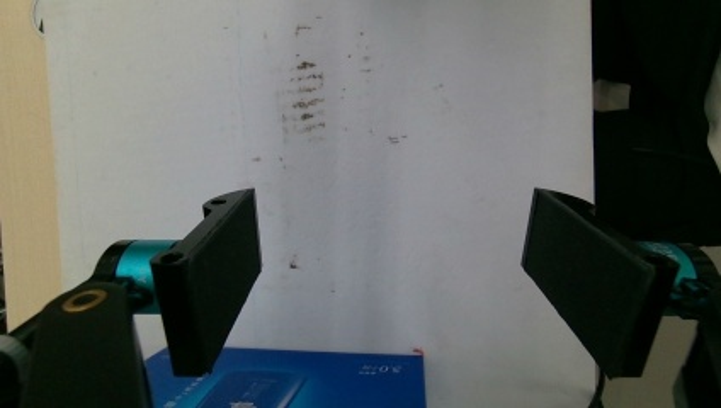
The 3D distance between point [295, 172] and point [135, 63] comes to 193 millimeters.
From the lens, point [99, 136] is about 366 millimeters away.
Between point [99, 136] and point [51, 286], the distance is 168 millimeters.
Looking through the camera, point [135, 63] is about 356 millimeters away.
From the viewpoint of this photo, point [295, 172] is 338 millimeters away.
